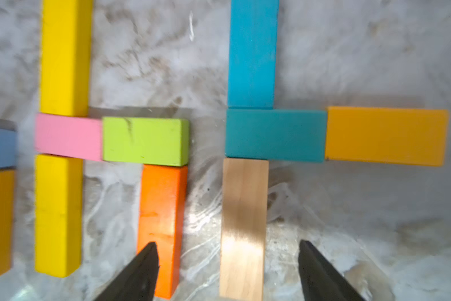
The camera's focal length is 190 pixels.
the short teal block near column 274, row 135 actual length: 60 mm
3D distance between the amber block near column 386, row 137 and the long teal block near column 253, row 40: 92 mm
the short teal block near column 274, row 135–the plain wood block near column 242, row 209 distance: 49 mm
